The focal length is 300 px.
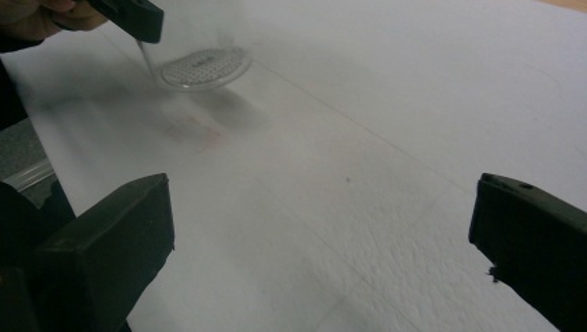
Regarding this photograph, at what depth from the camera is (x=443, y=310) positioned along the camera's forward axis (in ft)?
0.510

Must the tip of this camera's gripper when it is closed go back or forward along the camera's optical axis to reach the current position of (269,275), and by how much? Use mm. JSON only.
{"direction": "forward", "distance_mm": 60}

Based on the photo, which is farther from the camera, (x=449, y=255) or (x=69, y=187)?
(x=69, y=187)

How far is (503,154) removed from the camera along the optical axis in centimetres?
21.5

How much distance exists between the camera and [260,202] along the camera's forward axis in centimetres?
20.3

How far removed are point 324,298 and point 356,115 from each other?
14.8 cm

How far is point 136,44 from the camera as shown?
1.131ft

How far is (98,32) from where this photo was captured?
367 mm

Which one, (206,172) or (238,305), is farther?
(206,172)

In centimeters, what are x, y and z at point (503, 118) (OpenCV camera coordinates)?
(16.7, -3.8, 23.8)

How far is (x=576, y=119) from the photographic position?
0.759ft

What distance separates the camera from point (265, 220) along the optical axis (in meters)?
0.195

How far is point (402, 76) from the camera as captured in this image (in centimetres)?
27.9

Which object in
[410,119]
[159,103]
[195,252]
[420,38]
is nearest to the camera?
[195,252]

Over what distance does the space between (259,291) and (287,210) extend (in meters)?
0.053

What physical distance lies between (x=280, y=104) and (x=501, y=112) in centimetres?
18.2

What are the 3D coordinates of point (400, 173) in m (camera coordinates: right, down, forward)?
(0.076, 0.006, 0.211)

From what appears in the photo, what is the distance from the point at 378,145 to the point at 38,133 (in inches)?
11.33

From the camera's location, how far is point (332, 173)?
0.215m

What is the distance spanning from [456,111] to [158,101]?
0.855ft

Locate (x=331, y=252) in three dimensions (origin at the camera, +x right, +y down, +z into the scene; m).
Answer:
(0.023, 0.052, 0.179)

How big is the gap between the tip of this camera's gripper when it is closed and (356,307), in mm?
87

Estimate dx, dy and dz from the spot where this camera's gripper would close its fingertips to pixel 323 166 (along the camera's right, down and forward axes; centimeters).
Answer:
(1.3, -0.6, 10.7)

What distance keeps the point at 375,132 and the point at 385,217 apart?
0.249ft

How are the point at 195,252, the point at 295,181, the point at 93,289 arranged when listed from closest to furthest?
the point at 93,289 < the point at 195,252 < the point at 295,181

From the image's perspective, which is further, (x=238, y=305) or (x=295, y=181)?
(x=295, y=181)

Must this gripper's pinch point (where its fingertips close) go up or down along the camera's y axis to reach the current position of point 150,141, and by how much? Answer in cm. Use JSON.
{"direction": "up", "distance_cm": 2.6}
